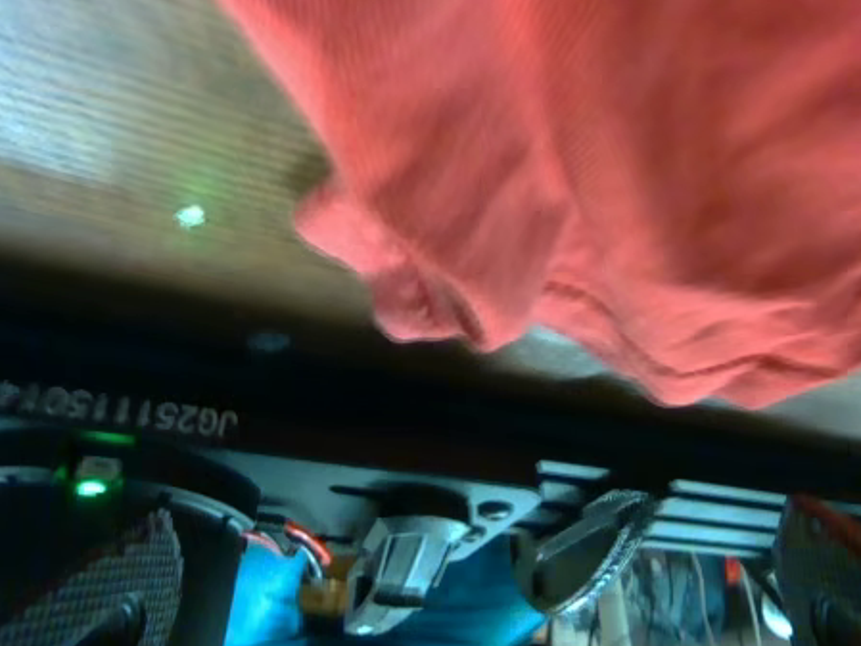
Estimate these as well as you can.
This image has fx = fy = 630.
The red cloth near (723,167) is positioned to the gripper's right.
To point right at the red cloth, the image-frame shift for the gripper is up.
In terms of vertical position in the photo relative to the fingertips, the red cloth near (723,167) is further up.
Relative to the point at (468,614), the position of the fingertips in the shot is higher.
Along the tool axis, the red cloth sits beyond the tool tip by 1.0 inches.
